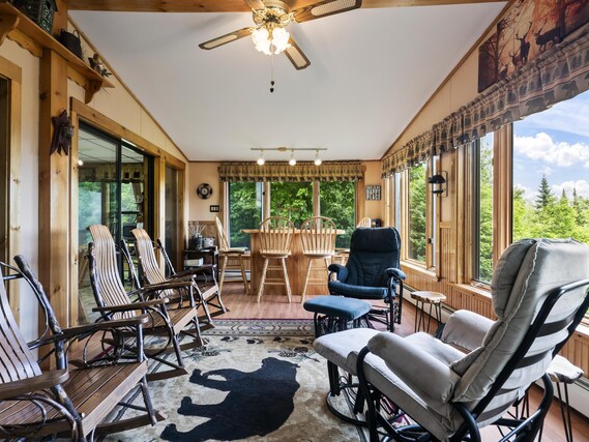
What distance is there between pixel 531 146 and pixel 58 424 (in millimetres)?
3317

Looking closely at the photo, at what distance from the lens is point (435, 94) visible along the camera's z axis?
12.5 feet

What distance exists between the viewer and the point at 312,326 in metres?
3.28

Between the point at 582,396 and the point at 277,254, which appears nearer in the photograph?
the point at 582,396

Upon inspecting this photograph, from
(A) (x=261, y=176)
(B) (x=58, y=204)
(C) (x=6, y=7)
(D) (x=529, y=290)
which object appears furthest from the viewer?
(A) (x=261, y=176)

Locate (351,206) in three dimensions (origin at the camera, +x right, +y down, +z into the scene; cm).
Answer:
(112, -29, 621)

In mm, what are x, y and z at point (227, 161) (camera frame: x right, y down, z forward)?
(-1329, -1156, 6002)

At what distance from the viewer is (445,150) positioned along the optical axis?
3403 mm

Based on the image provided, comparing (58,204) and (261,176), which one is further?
(261,176)

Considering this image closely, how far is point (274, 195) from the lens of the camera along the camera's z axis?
6.19 m

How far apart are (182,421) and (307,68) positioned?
3384 millimetres

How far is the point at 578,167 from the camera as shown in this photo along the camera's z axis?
2.08 meters

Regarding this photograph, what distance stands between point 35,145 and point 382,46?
316 cm

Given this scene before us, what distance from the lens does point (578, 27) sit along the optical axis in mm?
1866

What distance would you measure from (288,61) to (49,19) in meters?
2.07

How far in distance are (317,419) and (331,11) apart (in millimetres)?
2531

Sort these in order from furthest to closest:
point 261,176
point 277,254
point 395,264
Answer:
point 261,176 > point 277,254 > point 395,264

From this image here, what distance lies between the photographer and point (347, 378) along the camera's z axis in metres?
2.18

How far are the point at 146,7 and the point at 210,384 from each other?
9.91 ft

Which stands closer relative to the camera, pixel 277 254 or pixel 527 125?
pixel 527 125

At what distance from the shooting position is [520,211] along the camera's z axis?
2.57m

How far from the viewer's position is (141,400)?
75.2 inches

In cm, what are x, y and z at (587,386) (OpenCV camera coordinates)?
(165, 93, 181)
